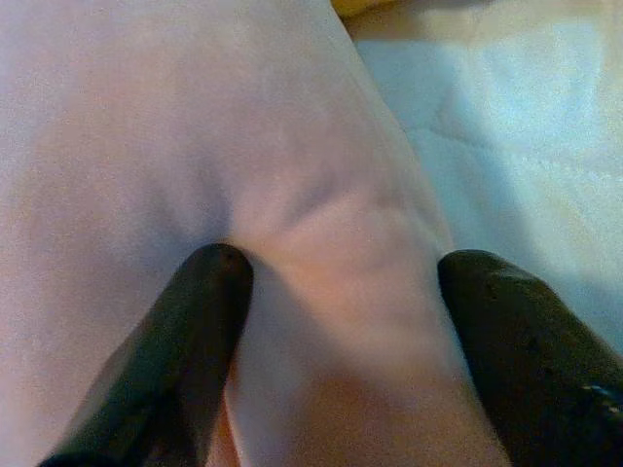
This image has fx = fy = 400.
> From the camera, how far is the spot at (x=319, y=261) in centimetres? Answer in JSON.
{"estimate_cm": 9.4}
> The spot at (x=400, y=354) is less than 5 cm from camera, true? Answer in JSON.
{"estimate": false}
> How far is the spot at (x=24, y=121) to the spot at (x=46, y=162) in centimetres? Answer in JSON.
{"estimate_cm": 1.4}
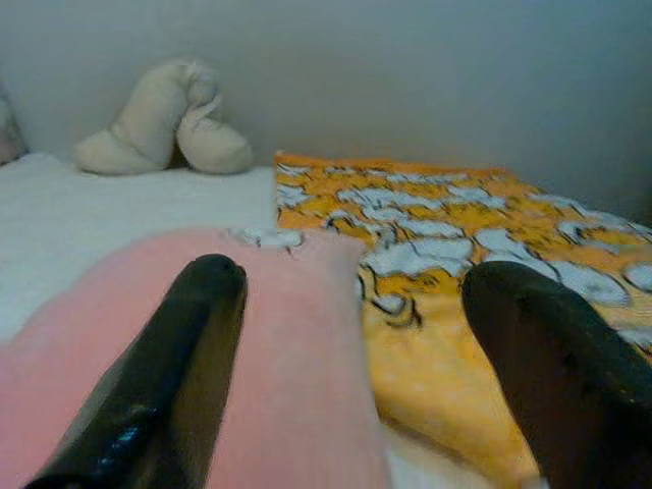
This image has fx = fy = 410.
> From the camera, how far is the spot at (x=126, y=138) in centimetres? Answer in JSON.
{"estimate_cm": 111.3}
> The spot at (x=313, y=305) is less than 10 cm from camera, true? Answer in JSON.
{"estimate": false}
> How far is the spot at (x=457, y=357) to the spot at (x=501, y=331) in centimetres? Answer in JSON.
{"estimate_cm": 29.8}
